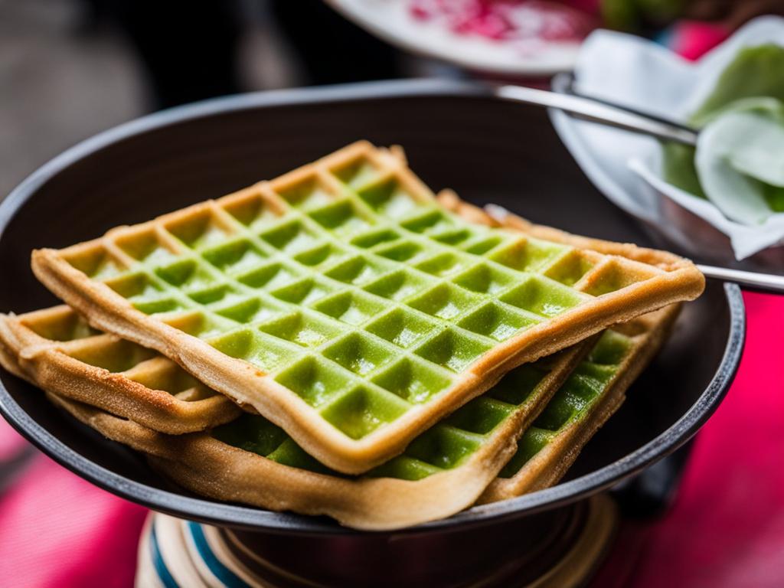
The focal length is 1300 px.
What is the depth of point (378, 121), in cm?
42.6
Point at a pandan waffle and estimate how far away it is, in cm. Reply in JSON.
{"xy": [353, 298], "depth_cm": 34.1}
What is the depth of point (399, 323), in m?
0.33
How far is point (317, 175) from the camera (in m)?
0.39
